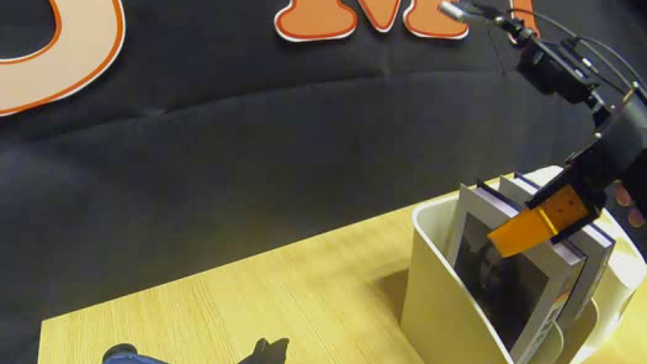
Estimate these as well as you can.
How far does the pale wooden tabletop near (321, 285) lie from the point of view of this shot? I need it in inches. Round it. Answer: ~25 inches
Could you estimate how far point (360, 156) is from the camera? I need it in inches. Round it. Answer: ~27 inches
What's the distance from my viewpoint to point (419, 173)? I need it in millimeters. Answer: ~780 millimeters
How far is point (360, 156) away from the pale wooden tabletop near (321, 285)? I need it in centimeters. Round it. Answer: ~25 centimeters
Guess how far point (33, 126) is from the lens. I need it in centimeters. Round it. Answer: ~40 centimeters
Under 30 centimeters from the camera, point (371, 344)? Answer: nope
